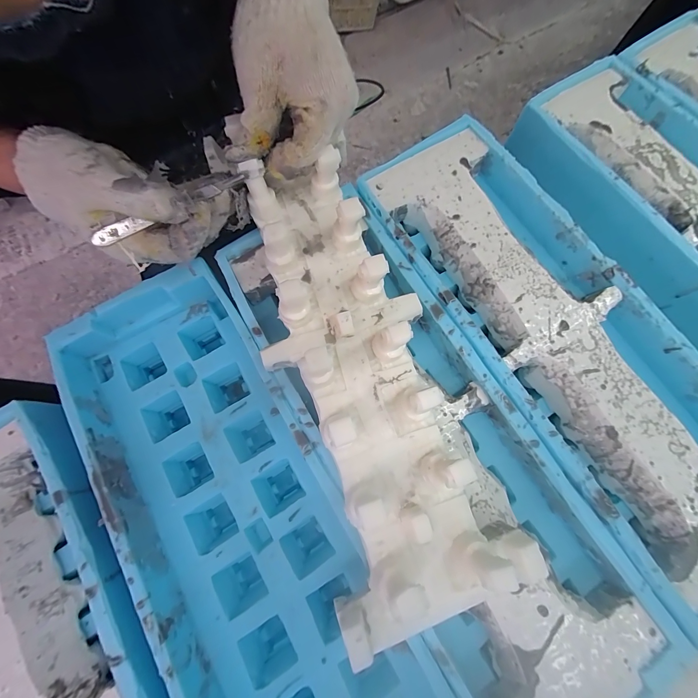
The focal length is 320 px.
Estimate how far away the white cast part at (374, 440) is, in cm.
23.2
